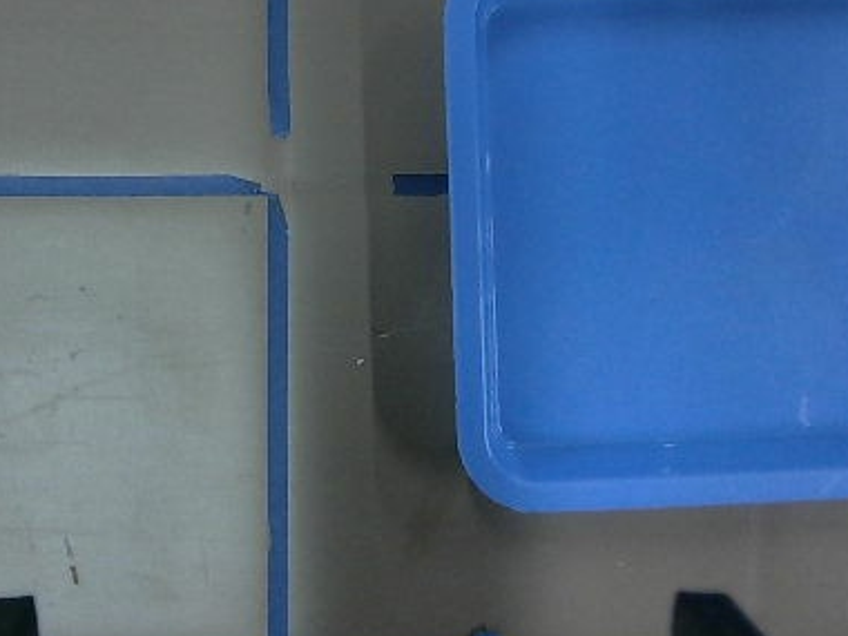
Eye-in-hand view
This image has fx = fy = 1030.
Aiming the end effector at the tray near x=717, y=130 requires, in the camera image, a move up.
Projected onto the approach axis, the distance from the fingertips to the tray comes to 356 mm.
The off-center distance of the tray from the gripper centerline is 198 mm right.
